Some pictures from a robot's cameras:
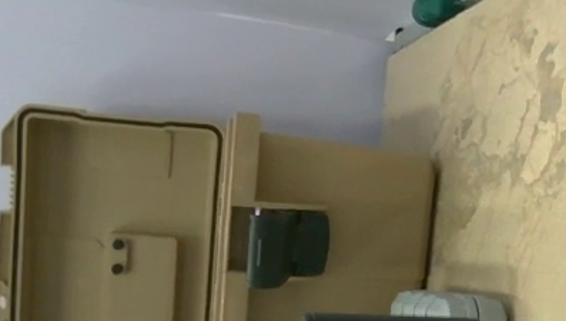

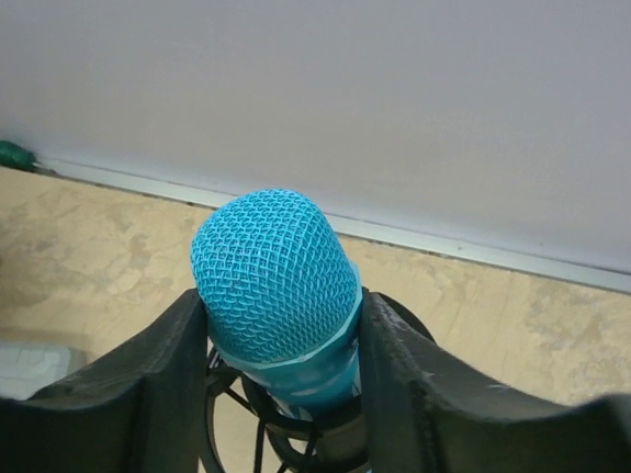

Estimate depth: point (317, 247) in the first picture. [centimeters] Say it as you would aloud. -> forty-four centimetres
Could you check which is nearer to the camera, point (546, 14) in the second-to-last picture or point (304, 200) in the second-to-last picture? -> point (546, 14) in the second-to-last picture
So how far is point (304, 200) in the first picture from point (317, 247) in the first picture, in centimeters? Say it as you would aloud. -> four centimetres
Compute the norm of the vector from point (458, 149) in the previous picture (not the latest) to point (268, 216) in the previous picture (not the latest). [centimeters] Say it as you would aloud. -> fifteen centimetres
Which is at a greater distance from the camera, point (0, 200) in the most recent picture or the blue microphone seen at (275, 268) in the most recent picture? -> point (0, 200) in the most recent picture
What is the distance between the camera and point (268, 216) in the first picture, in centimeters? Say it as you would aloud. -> forty-three centimetres
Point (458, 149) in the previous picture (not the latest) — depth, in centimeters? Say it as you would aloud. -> forty-six centimetres
